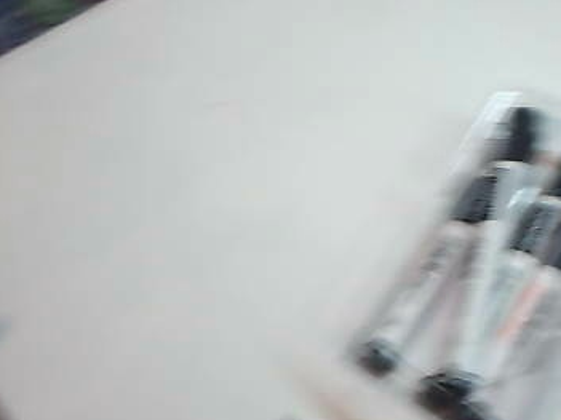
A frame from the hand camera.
Pixel column 560, row 286 is how far from the camera (millimeters)? Just the number. Answer: 325
Give the depth of pixel column 248, row 353 relative to the camera. I need it in millimeters. Just the number. Answer: 387
How far away from the viewer does pixel column 354, row 165 sit (millimeters)? Just the number. Answer: 413
Can you estimate how far pixel column 354, row 165 is from pixel column 227, row 197 (millimeters)? Just the number. Answer: 79
